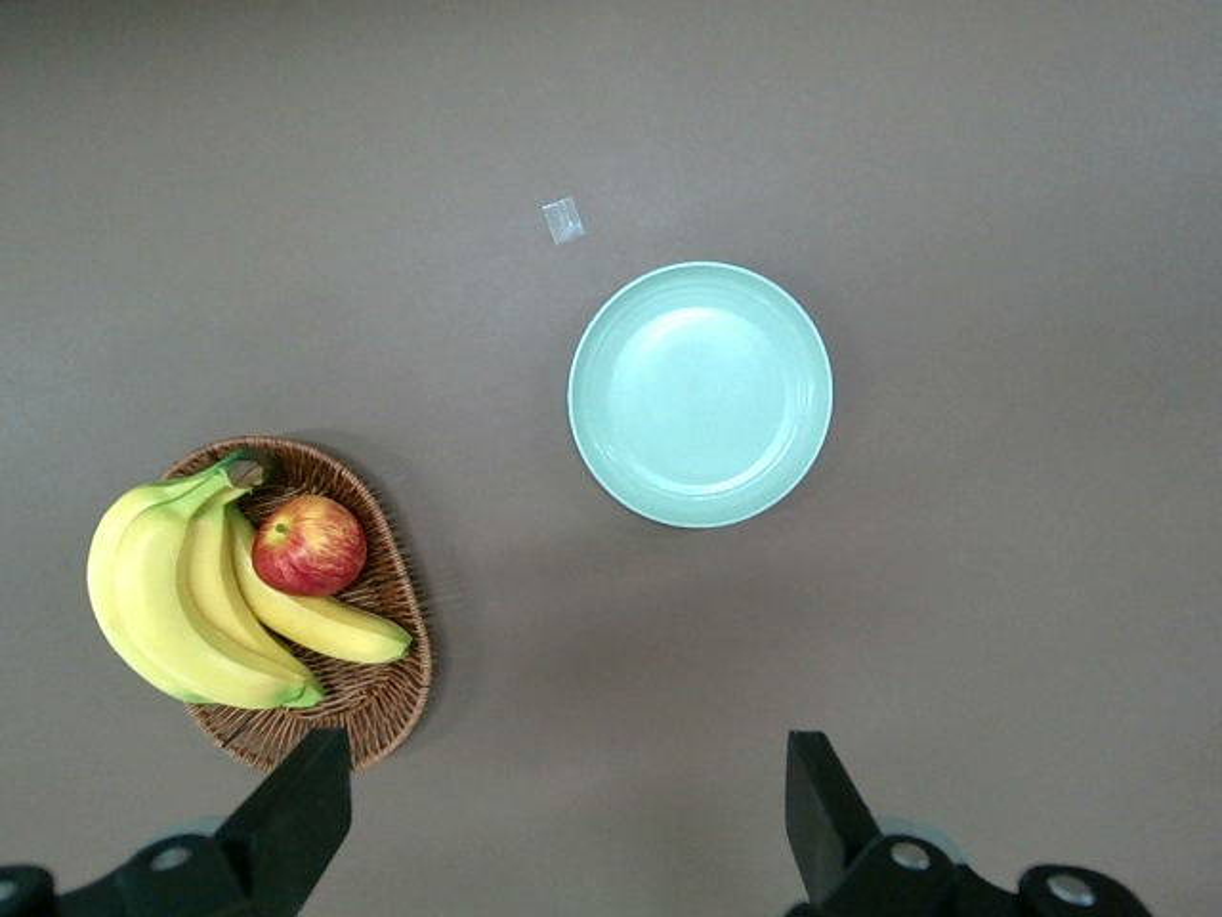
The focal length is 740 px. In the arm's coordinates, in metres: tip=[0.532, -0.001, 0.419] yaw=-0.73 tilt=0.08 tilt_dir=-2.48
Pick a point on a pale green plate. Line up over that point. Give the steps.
Pale green plate: pixel (701, 371)
Going straight down, the gripper lands at: (611, 458)
Offset right in the picture: about 0.070 m
Offset up in the picture: about 0.064 m
Picture right, in the arm's axes = (cos(yaw), sin(yaw)) = (cos(-0.73), sin(-0.73)) = (0.745, -0.667)
Picture up, in the arm's axes = (-sin(yaw), cos(yaw)) = (0.667, 0.745)
Move = offset right * picture right + offset up * picture up = 0.070 * (0.745, -0.667) + 0.064 * (0.667, 0.745) = (0.095, 0.001) m
Target = tip + move = (0.532, -0.001) + (0.095, 0.001) = (0.627, 0.000) m
Distance to move = sqrt(0.095^2 + 0.001^2) = 0.095 m
Lined up to begin with (within 0.02 m)? 0.095 >= 0.02, so no
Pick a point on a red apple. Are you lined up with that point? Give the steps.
Red apple: pixel (308, 553)
Going straight down, the gripper lands at: (611, 458)
Offset right in the picture: about -0.215 m
Offset up in the picture: about -0.054 m
Picture right, in the arm's axes = (cos(yaw), sin(yaw)) = (cos(-0.73), sin(-0.73)) = (0.745, -0.667)
Picture up, in the arm's axes = (-sin(yaw), cos(yaw)) = (0.667, 0.745)
Move = offset right * picture right + offset up * picture up = -0.215 * (0.745, -0.667) + (-0.054) * (0.667, 0.745) = (-0.196, 0.103) m
Target = tip + move = (0.532, -0.001) + (-0.196, 0.103) = (0.336, 0.102) m
Distance to move = sqrt((-0.196)^2 + 0.103^2) = 0.221 m
Lined up (within 0.02 m)? 0.221 >= 0.02, so no
